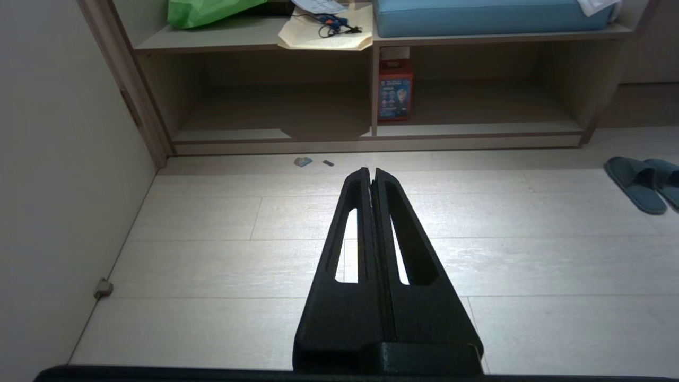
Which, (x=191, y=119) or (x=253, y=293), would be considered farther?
(x=191, y=119)

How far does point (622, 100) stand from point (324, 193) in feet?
4.82

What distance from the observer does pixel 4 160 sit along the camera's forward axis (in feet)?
2.24

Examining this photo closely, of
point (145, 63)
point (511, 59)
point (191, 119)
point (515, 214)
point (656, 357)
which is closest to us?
point (656, 357)

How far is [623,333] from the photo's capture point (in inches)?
30.59

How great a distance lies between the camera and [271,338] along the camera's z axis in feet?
2.62

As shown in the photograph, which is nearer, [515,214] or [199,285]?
[199,285]

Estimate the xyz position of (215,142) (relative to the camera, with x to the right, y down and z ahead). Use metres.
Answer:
(-0.485, -0.194, 1.331)

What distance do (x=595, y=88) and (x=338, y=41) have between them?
0.93 meters

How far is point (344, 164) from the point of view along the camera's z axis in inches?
51.12

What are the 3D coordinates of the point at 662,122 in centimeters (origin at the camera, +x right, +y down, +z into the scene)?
(133.5, -29.3, 142.1)

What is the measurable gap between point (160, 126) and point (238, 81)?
52.8 cm

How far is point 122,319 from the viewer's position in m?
0.85

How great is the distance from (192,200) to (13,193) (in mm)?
507

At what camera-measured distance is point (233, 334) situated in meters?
0.81

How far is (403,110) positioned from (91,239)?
1105 millimetres

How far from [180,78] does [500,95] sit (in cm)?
135.2

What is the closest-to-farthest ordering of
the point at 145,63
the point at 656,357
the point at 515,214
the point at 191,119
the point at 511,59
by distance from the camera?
the point at 656,357, the point at 515,214, the point at 145,63, the point at 191,119, the point at 511,59

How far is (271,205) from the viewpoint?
3.763 feet

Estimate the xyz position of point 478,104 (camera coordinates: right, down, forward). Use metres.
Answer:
(0.578, -0.372, 1.448)

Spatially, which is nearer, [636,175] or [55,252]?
[55,252]

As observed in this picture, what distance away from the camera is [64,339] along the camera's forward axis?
2.557ft

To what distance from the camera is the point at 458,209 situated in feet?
3.60
